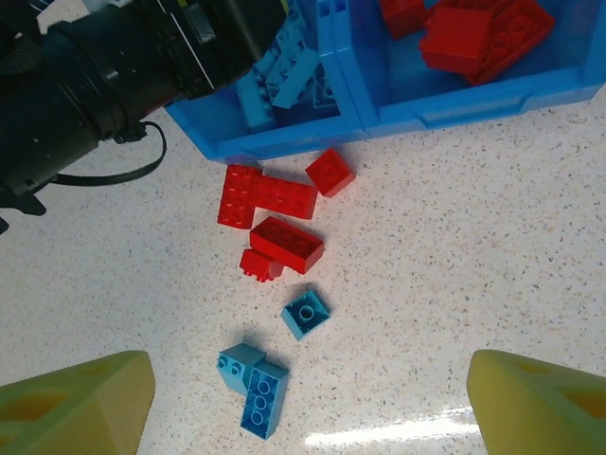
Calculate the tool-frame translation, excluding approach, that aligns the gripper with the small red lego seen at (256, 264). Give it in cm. left by 4.8 cm / down by 11.2 cm
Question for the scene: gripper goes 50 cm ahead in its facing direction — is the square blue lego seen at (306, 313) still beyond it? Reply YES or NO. NO
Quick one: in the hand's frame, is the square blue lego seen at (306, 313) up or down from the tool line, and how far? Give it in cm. down by 15.1 cm
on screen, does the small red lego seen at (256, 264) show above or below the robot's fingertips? above
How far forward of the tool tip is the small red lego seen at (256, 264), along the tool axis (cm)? roughly 23.3 cm
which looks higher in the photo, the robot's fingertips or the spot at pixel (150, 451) the robot's fingertips
